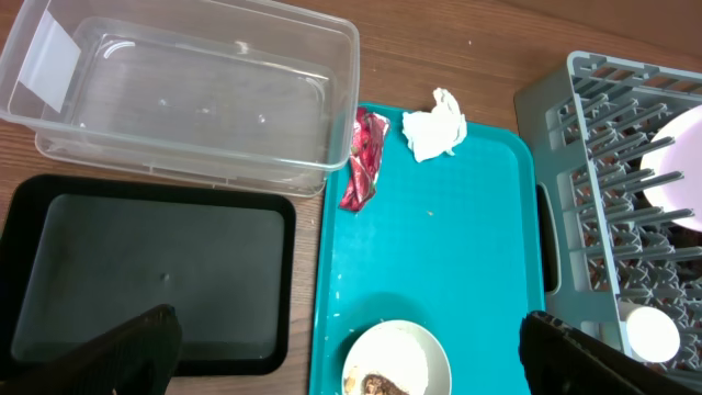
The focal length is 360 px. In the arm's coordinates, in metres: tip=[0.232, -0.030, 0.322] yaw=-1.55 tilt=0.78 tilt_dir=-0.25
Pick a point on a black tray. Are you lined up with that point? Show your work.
Black tray: pixel (117, 247)
Going straight down, the gripper lands at: (275, 308)
Error right in the picture ≈ -0.170 m
Error up in the picture ≈ 0.062 m
Picture right, in the arm's axes = (cos(yaw), sin(yaw)) = (cos(-1.55), sin(-1.55)) = (0.021, -1.000)
Picture up, in the arm's axes = (-sin(yaw), cos(yaw)) = (1.000, 0.021)
Move = error right * picture right + error up * picture up = -0.170 * (0.021, -1.000) + 0.062 * (1.000, 0.021) = (0.058, 0.171) m
Target = tip + move = (0.232, -0.030) + (0.058, 0.171) = (0.290, 0.141) m
Length of the move = sqrt(0.058^2 + 0.171^2) = 0.181 m
Lined up (within 0.02 m)? 0.181 >= 0.02, so no
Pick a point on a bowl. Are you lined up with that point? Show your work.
Bowl: pixel (388, 346)
Going straight down, the gripper lands at: (275, 308)
Error right in the picture ≈ 0.129 m
Error up in the picture ≈ -0.040 m
Picture right, in the arm's axes = (cos(yaw), sin(yaw)) = (cos(-1.55), sin(-1.55)) = (0.021, -1.000)
Picture up, in the arm's axes = (-sin(yaw), cos(yaw)) = (1.000, 0.021)
Move = error right * picture right + error up * picture up = 0.129 * (0.021, -1.000) + (-0.040) * (1.000, 0.021) = (-0.037, -0.130) m
Target = tip + move = (0.232, -0.030) + (-0.037, -0.130) = (0.195, -0.160) m
Length of the move = sqrt((-0.037)^2 + (-0.130)^2) = 0.135 m
Lined up (within 0.02 m)? 0.135 >= 0.02, so no
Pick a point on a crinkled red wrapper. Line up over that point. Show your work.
Crinkled red wrapper: pixel (371, 125)
Going straight down, the gripper lands at: (275, 308)
Error right in the picture ≈ 0.105 m
Error up in the picture ≈ 0.228 m
Picture right, in the arm's axes = (cos(yaw), sin(yaw)) = (cos(-1.55), sin(-1.55)) = (0.021, -1.000)
Picture up, in the arm's axes = (-sin(yaw), cos(yaw)) = (1.000, 0.021)
Move = error right * picture right + error up * picture up = 0.105 * (0.021, -1.000) + 0.228 * (1.000, 0.021) = (0.230, -0.100) m
Target = tip + move = (0.232, -0.030) + (0.230, -0.100) = (0.462, -0.130) m
Length of the move = sqrt(0.230^2 + (-0.100)^2) = 0.251 m
Lined up before moving (within 0.02 m)? 0.251 >= 0.02, so no
